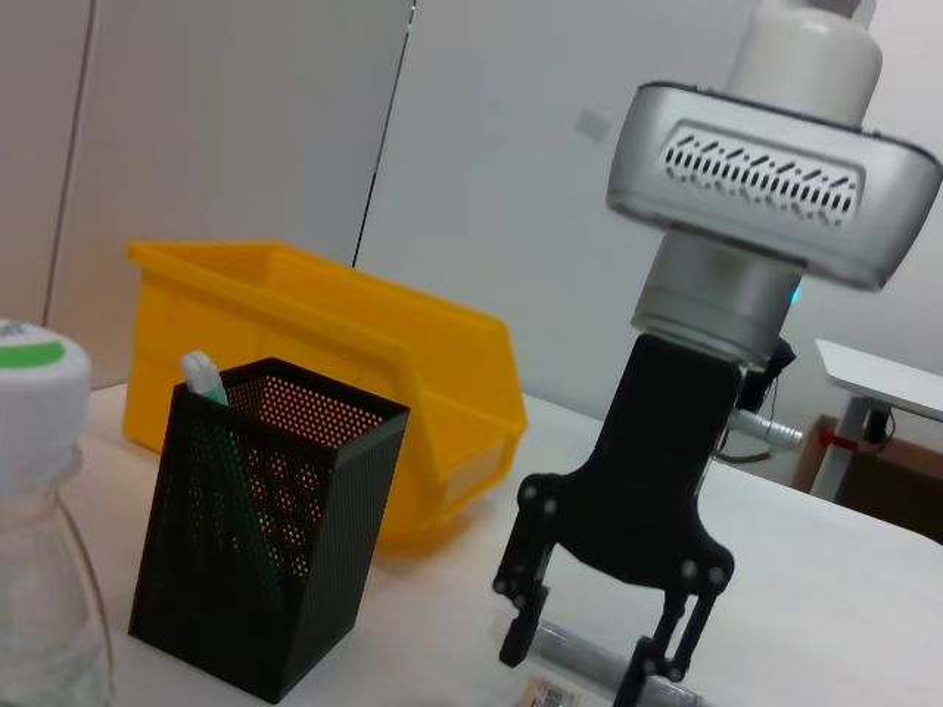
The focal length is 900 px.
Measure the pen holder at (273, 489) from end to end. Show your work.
Real size ≈ 13.1 cm
Opposite edges: (220, 678), (300, 368)
Size in the image = √((300 − 220)² + (678 − 368)²) = 320 px
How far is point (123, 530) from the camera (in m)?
0.440
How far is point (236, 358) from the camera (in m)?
0.490
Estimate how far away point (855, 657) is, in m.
0.516
